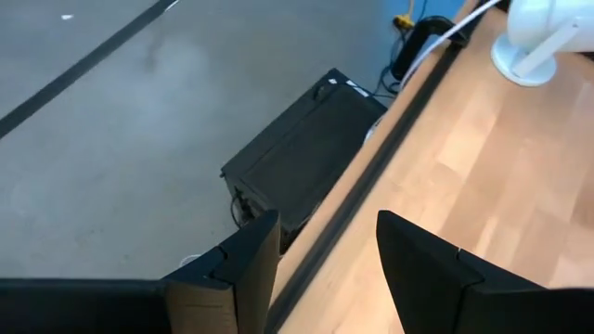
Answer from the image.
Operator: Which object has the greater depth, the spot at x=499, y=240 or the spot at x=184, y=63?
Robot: spot at x=184, y=63
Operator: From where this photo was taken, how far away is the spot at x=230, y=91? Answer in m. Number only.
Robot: 1.4
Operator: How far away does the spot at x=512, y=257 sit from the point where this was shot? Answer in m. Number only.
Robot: 0.4
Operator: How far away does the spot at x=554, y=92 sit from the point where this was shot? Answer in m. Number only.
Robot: 0.5
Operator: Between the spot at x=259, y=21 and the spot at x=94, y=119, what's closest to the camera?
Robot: spot at x=94, y=119
